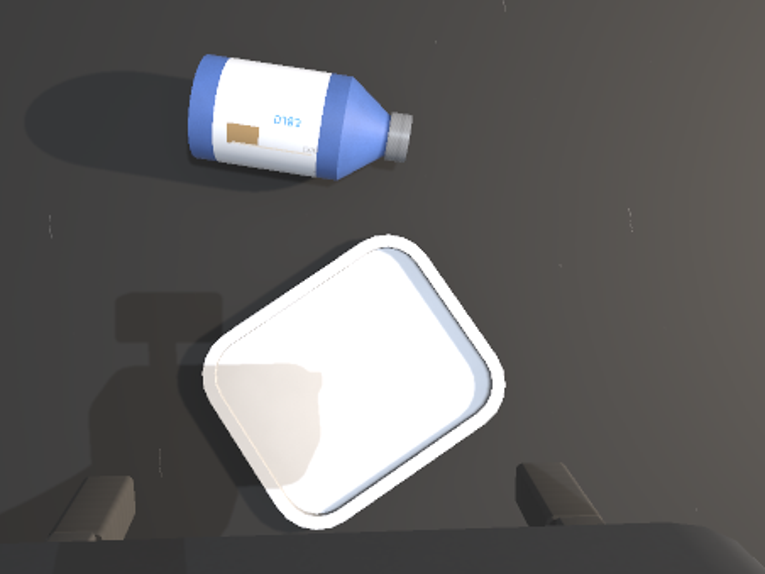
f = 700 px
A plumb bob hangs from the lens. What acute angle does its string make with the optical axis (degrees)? Approximately 5 deg.
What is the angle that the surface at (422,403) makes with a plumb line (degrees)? Approximately 90 deg.
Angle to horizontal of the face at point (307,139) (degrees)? Approximately 34 deg.
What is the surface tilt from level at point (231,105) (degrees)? Approximately 11 deg.
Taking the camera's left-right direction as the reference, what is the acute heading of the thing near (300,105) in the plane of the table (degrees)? Approximately 9 deg.
